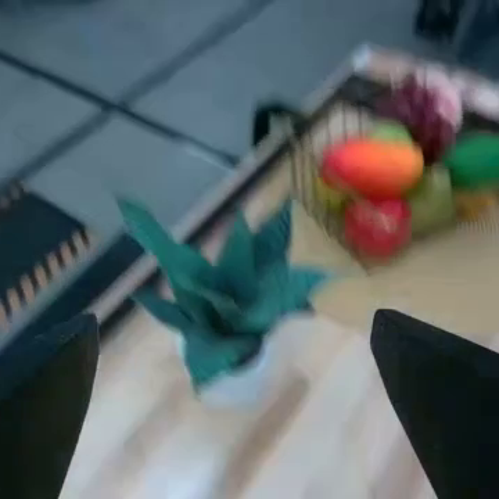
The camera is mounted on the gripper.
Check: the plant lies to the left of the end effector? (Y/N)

N

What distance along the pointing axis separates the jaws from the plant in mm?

250

